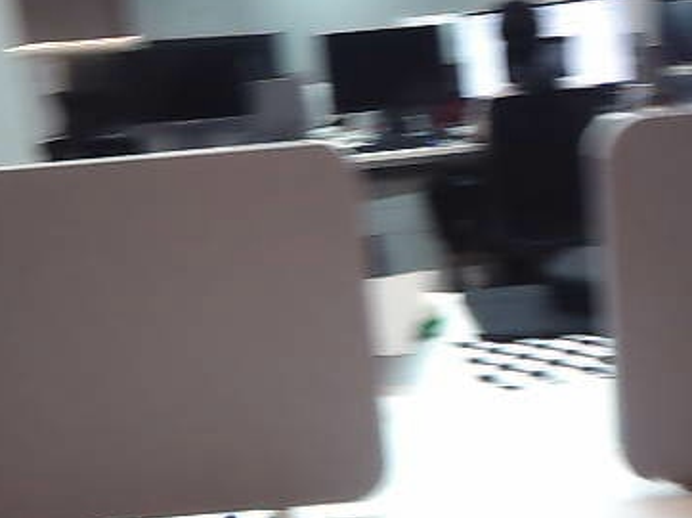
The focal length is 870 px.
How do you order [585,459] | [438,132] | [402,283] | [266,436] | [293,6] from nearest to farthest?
[266,436] → [585,459] → [402,283] → [438,132] → [293,6]

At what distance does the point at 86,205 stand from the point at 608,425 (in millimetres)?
606

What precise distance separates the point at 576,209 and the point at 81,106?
6.622 feet

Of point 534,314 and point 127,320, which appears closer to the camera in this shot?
point 127,320

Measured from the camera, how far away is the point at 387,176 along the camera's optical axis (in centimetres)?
400.2

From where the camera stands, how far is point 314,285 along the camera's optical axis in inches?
28.74

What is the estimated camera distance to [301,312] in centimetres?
73.6

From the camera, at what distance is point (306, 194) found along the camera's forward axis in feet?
2.326

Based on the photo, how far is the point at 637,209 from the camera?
73.4 centimetres

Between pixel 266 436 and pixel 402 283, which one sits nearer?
pixel 266 436

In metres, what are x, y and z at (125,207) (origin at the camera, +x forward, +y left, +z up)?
(0.709, 0.181, 0.042)

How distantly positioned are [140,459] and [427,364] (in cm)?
51.2

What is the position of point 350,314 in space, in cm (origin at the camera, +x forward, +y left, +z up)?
(73.7, -0.4, -4.7)

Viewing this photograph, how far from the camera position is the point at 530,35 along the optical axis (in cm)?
324.1

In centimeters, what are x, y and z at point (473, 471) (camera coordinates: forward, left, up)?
(88.5, -12.7, -21.2)

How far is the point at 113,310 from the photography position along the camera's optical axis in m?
0.733

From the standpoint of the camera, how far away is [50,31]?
4389 millimetres

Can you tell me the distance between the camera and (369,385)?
0.756m

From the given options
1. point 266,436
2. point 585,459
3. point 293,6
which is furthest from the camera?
point 293,6

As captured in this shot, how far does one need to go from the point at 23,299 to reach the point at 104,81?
3034 mm

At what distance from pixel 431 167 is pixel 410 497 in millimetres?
3164

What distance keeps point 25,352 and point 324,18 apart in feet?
16.319

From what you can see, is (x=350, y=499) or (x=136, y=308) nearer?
(x=136, y=308)
